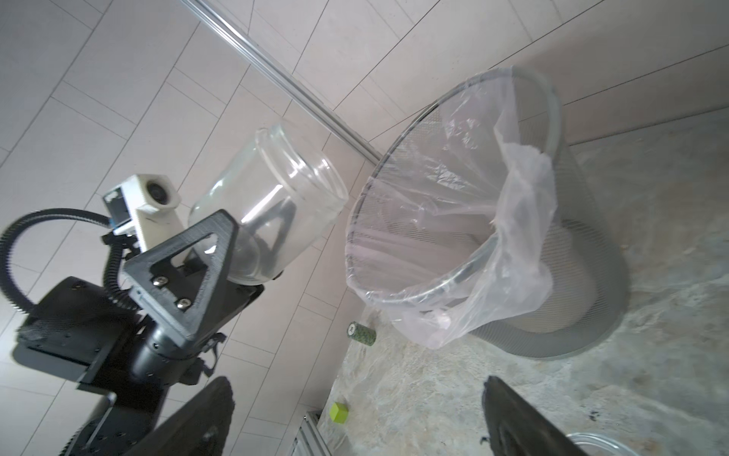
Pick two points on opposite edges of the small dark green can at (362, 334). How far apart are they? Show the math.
Real size: about 8.0 cm
Edge pixels: (347, 327), (375, 340)
Size in pixels = sqrt((375 - 347)^2 + (340 - 327)^2) = 31 px
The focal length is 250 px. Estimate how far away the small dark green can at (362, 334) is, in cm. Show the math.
Depth = focal length * real size / size in pixels = 250 * 8.0 / 31 = 64.5 cm
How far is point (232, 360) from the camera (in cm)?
67.4
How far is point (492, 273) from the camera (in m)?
0.175
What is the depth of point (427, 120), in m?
0.365
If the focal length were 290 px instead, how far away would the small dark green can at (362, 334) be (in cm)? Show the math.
Depth = focal length * real size / size in pixels = 290 * 8.0 / 31 = 74.8 cm
